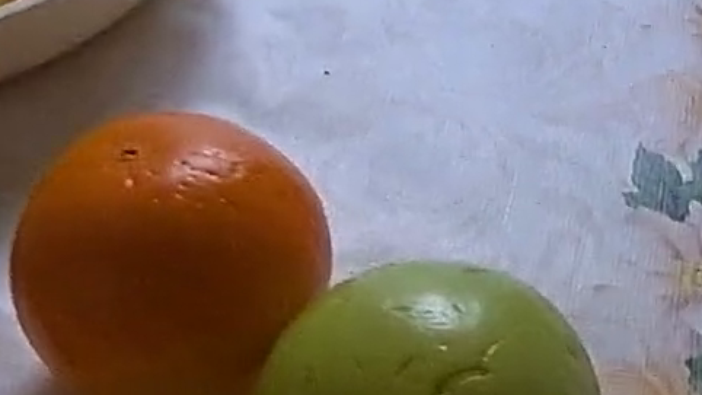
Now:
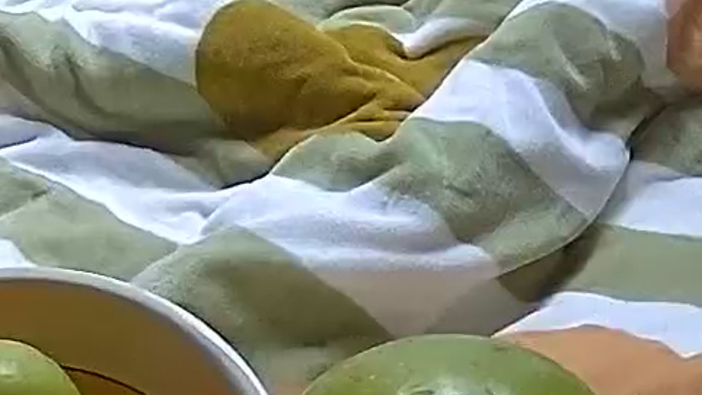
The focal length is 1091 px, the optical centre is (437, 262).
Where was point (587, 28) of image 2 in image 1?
out of view
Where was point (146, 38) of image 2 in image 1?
out of view
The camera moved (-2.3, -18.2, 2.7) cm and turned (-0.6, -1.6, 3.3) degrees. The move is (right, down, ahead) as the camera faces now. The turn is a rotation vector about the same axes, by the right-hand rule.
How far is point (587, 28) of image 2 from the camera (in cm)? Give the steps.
Same point in image 1: out of view, so can't triangulate
Depth ≈ 67.9 cm
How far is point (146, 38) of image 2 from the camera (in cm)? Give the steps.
Same point in image 1: out of view, so can't triangulate
Depth ≈ 70.1 cm
